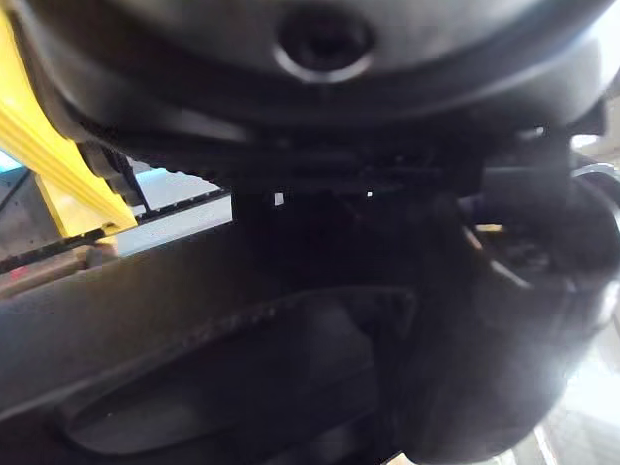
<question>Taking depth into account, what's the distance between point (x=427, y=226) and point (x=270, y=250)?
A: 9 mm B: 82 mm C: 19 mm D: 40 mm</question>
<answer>D: 40 mm</answer>
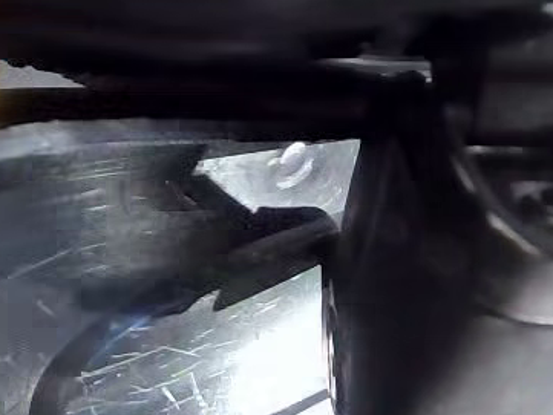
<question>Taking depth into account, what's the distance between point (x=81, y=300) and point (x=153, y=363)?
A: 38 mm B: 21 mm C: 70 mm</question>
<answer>B: 21 mm</answer>
